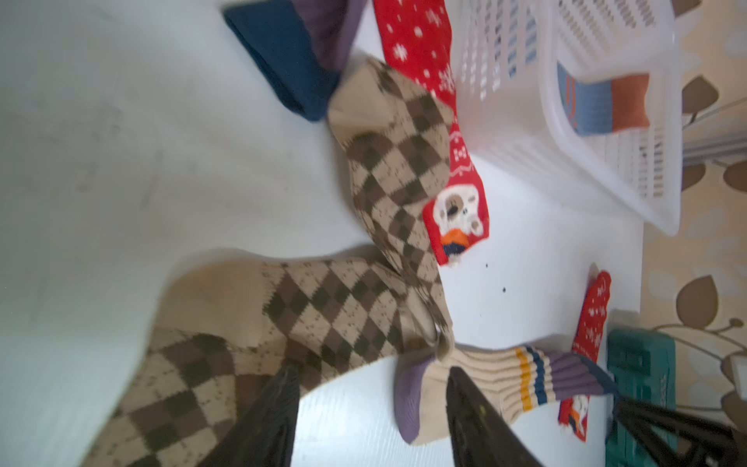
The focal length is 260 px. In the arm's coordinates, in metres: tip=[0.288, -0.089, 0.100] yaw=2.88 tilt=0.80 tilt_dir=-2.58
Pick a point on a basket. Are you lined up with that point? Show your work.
Basket: pixel (517, 46)
Going straight down, the gripper lands at: (296, 328)
Offset right in the image ≈ 0.118 m
Offset up in the image ≈ 0.173 m
Image right, in the arm's axes = (cos(yaw), sin(yaw)) = (cos(2.88), sin(2.88)) = (-0.966, 0.259)
Image up, in the arm's axes = (-sin(yaw), cos(yaw)) = (-0.259, -0.966)
Move = offset right × image right + offset up × image up = 0.118 × (-0.966, 0.259) + 0.173 × (-0.259, -0.966) = (-0.159, -0.137) m
Target = tip + move = (0.288, -0.089) + (-0.159, -0.137) = (0.129, -0.226) m
Distance to move = √((-0.159)² + (-0.137)²) = 0.210 m
Lined up (within 0.02 m)? 0.210 ≥ 0.02, so no
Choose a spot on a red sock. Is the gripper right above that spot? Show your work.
Red sock: pixel (413, 26)
Going straight down, the gripper lands at: (296, 328)
Offset right in the image ≈ 0.088 m
Offset up in the image ≈ 0.220 m
Image right, in the arm's axes = (cos(yaw), sin(yaw)) = (cos(2.88), sin(2.88)) = (-0.966, 0.259)
Image up, in the arm's axes = (-sin(yaw), cos(yaw)) = (-0.259, -0.966)
Move = offset right × image right + offset up × image up = 0.088 × (-0.966, 0.259) + 0.220 × (-0.259, -0.966) = (-0.142, -0.190) m
Target = tip + move = (0.288, -0.089) + (-0.142, -0.190) = (0.146, -0.279) m
Distance to move = √((-0.142)² + (-0.190)²) = 0.237 m
Lined up (within 0.02 m)? 0.237 ≥ 0.02, so no
